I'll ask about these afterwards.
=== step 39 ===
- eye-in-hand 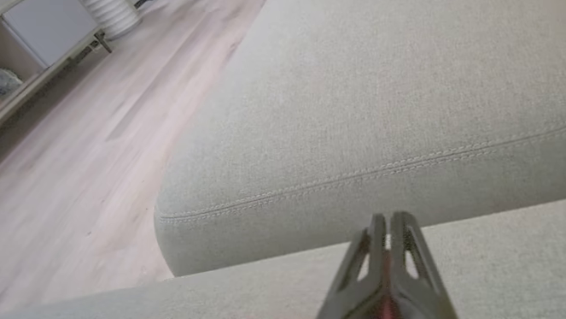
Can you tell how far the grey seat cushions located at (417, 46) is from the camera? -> Approx. 44 cm
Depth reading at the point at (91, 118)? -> Approx. 214 cm
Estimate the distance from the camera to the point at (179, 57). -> Approx. 222 cm
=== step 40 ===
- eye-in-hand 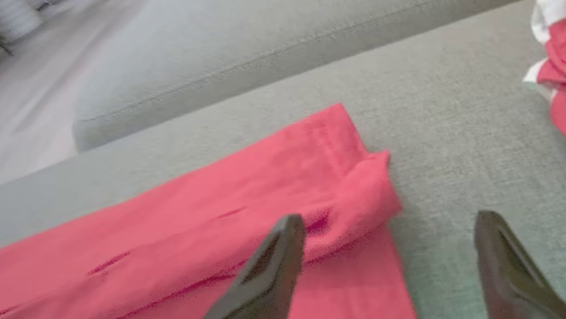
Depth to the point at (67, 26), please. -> Approx. 285 cm
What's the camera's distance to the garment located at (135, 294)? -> Approx. 15 cm
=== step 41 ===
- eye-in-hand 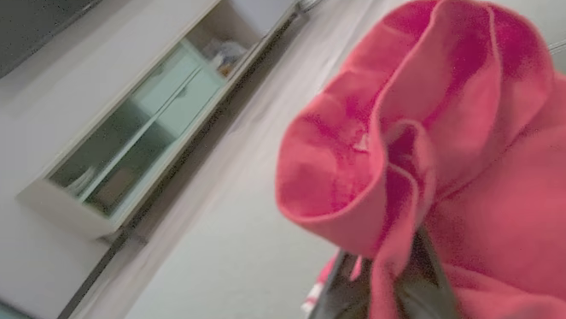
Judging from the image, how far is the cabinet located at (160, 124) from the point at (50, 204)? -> Approx. 58 cm
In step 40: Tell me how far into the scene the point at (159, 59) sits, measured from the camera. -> Approx. 52 cm
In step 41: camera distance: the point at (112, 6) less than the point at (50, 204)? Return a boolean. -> False
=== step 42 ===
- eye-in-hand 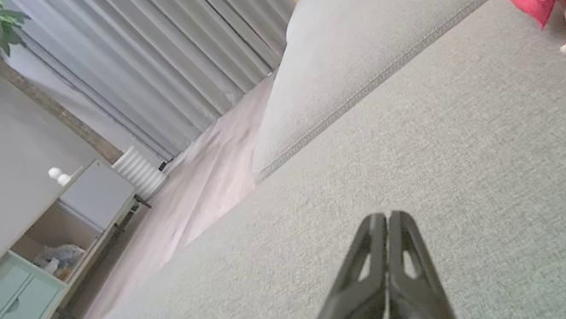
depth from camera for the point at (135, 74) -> Approx. 399 cm
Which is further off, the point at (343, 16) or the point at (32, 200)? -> The point at (32, 200)
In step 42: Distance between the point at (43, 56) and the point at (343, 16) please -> Approx. 374 cm
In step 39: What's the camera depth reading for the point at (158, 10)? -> Approx. 337 cm
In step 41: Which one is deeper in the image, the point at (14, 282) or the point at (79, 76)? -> The point at (79, 76)
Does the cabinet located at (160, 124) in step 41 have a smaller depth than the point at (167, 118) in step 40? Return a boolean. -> False
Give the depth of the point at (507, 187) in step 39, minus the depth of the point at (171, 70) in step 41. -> -199 cm
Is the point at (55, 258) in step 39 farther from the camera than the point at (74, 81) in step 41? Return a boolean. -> False
